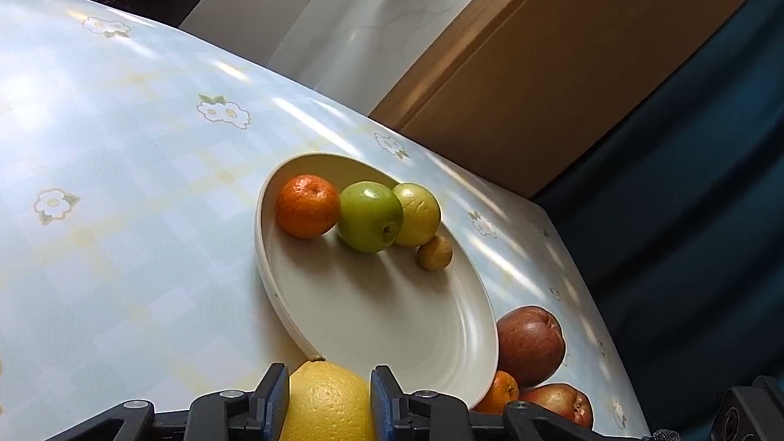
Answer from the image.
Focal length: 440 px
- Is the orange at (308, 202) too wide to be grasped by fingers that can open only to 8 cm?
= Nope.
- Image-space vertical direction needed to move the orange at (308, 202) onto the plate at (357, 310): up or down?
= down
